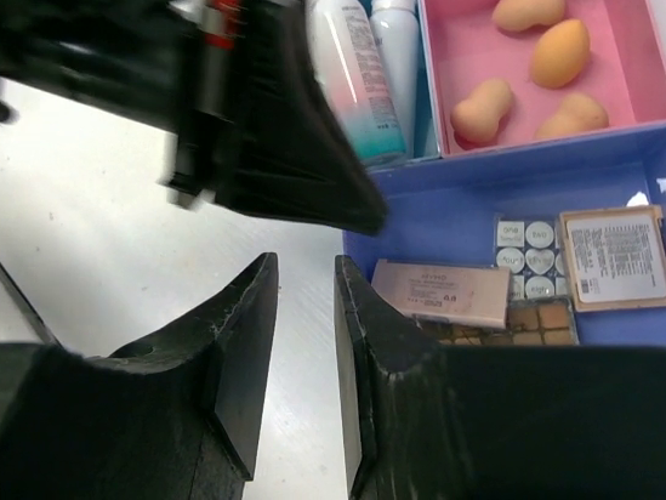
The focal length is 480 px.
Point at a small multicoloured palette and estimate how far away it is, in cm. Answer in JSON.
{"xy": [528, 250], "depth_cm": 35.6}
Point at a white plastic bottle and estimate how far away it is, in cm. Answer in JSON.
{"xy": [345, 54], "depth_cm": 34.1}
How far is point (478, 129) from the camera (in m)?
0.374
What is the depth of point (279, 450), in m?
0.398
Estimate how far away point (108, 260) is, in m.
0.504
